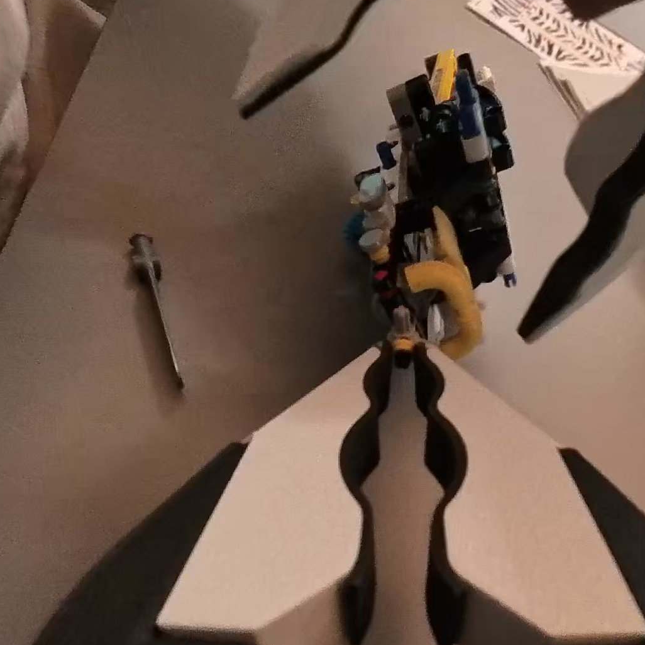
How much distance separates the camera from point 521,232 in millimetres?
253

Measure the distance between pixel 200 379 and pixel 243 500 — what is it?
10.1cm

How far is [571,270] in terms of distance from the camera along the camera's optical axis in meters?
0.14

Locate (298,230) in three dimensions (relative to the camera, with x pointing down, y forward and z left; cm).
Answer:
(-3.6, 22.6, 0.7)

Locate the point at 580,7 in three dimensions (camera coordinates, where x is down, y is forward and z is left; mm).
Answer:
(-97, 163, -83)

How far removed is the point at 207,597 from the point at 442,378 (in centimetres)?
6.7

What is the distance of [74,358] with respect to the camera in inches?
6.96

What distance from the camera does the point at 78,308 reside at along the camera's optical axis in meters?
0.19

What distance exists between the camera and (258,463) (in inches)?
3.56

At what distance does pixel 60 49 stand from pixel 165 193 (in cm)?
12.9

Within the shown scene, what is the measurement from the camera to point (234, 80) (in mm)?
272

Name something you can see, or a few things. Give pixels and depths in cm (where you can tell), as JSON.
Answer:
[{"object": "grey axle", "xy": [158, 305], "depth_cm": 18.4}, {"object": "small yellow-and-black pin", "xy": [404, 345]}, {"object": "lego model", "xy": [439, 207], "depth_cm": 16.3}, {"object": "grey table", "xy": [97, 442], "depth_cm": 16.1}, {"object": "striped sticker sheet", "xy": [554, 31], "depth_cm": 38.3}]

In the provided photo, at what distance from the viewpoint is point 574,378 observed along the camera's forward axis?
0.675ft

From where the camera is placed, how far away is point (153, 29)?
0.921 ft

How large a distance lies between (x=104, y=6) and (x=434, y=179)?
164.0 centimetres
